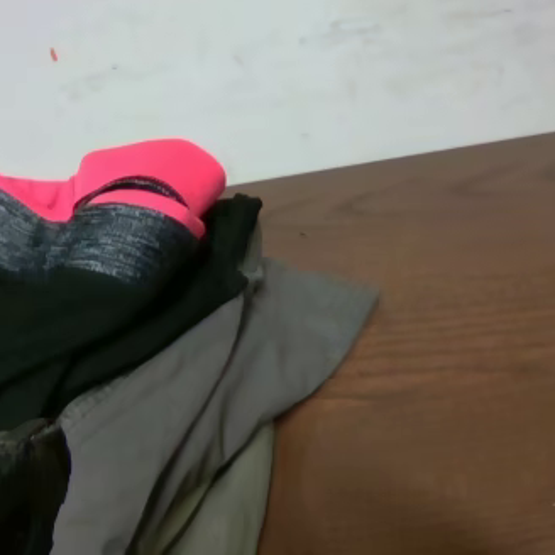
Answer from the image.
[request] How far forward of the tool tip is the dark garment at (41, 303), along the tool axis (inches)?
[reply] Around 5.1 in to go.
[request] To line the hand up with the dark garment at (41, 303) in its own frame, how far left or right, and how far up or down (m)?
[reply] The gripper should go 0.124 m left and 0.052 m down.
